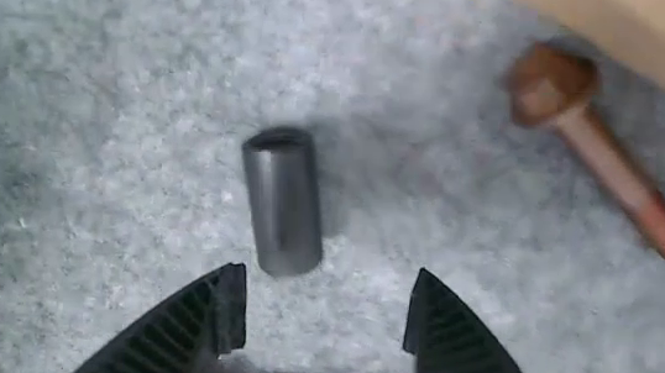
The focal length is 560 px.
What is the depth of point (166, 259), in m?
0.160
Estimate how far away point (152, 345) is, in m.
0.102
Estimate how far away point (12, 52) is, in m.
0.135
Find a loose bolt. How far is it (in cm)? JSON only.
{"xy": [596, 148], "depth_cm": 13.4}
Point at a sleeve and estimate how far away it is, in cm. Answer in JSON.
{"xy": [283, 203], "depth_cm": 13.4}
